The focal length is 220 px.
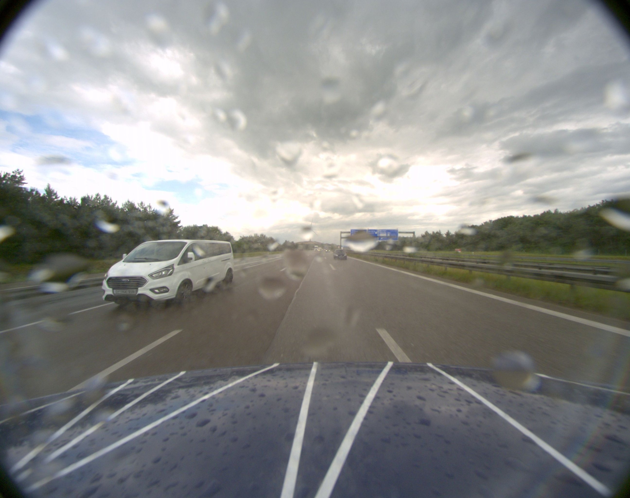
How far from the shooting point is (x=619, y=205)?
145ft

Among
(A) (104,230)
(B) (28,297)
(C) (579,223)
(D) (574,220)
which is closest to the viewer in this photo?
(B) (28,297)

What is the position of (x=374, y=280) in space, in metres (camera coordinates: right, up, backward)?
(2.94, -1.44, -11.12)

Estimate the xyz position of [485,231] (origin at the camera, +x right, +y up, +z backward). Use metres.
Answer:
(60.24, 7.06, -78.55)

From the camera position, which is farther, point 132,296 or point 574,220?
point 574,220

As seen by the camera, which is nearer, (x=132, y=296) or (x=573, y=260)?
(x=132, y=296)

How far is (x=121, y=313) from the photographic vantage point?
20.3ft

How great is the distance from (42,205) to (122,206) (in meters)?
9.38

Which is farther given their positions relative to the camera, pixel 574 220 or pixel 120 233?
pixel 574 220

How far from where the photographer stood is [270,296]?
799cm

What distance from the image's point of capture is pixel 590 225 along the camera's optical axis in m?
44.5

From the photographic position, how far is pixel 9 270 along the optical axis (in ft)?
54.0

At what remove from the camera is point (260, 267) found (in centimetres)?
2015

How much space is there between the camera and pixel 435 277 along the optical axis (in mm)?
11354

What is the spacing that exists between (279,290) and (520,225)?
306 ft

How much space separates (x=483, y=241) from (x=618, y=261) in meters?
58.1

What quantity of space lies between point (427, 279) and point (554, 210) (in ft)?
293

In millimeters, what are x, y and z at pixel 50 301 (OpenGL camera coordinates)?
(-9504, -1773, -7923)

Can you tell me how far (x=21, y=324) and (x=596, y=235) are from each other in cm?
7060

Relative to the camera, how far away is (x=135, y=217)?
31.2 m

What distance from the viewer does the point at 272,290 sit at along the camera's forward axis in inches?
358

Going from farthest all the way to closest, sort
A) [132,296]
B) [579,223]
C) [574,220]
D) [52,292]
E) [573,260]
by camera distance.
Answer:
1. [574,220]
2. [579,223]
3. [573,260]
4. [52,292]
5. [132,296]

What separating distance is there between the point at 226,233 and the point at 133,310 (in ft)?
210
